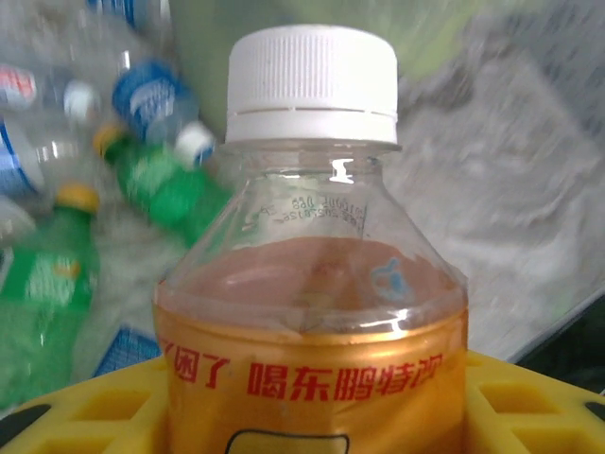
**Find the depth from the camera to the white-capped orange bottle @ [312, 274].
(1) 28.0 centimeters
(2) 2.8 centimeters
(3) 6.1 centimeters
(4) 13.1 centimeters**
(3)

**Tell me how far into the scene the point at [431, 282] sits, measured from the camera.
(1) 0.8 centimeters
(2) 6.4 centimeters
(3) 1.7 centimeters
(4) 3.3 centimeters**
(2)

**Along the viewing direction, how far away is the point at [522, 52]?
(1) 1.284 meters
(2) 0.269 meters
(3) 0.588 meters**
(3)

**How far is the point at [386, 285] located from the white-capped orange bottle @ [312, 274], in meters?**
0.012 meters

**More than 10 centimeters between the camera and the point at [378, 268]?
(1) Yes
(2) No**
(2)

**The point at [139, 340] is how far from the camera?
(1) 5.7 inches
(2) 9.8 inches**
(2)

